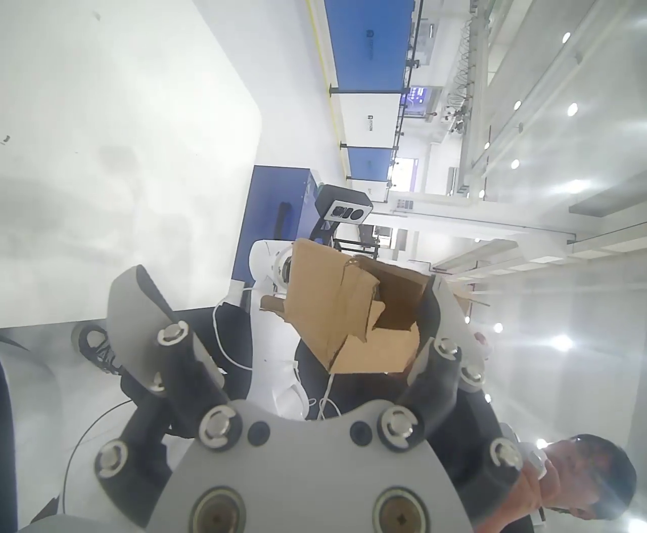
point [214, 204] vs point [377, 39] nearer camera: point [214, 204]
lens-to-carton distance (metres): 0.17
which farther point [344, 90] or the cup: not in the image
